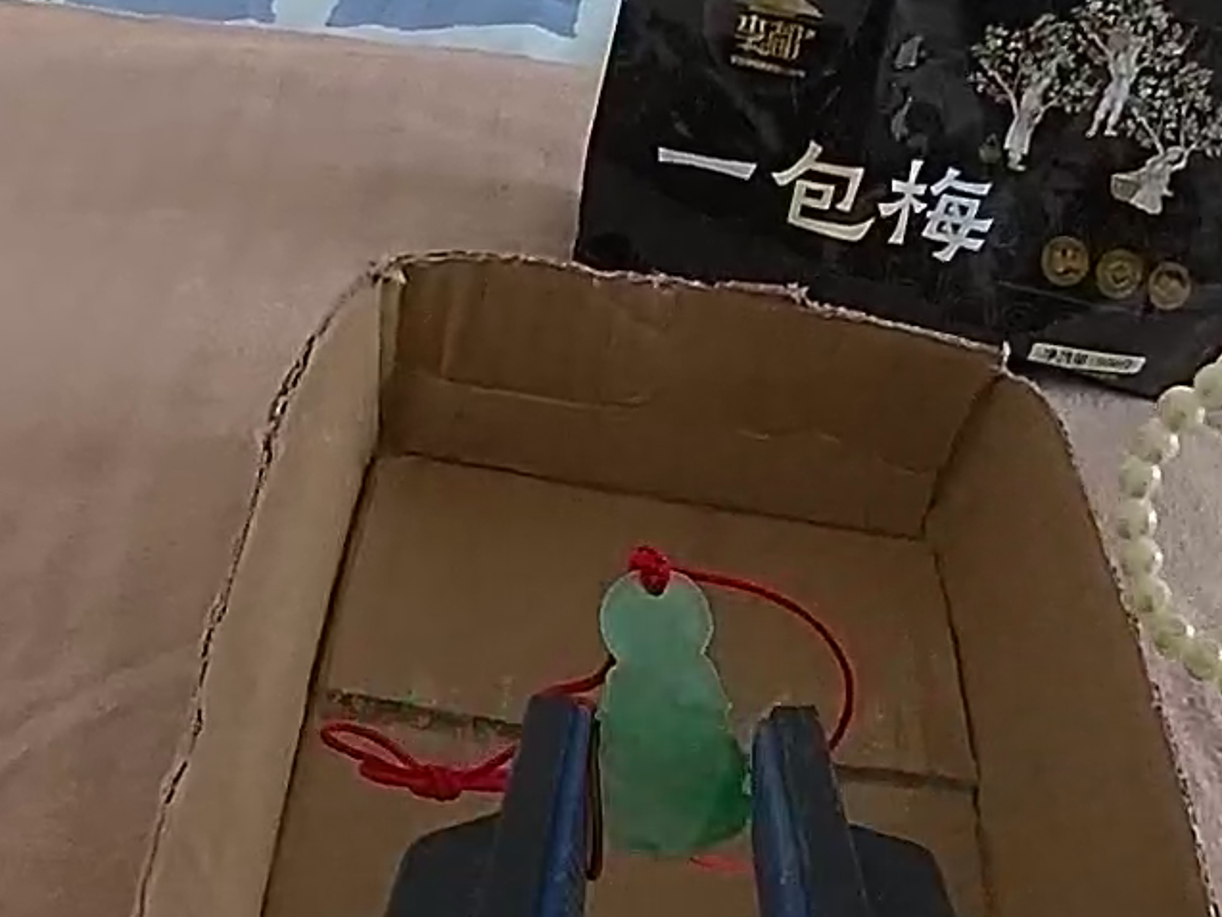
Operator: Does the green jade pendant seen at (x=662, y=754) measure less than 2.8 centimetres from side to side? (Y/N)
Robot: Y
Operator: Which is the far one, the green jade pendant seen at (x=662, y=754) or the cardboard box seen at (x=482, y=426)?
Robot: the cardboard box
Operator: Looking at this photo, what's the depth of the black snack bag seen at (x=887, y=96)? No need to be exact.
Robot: 35 centimetres
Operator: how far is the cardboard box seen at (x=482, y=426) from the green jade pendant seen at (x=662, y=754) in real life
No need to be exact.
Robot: 19 centimetres
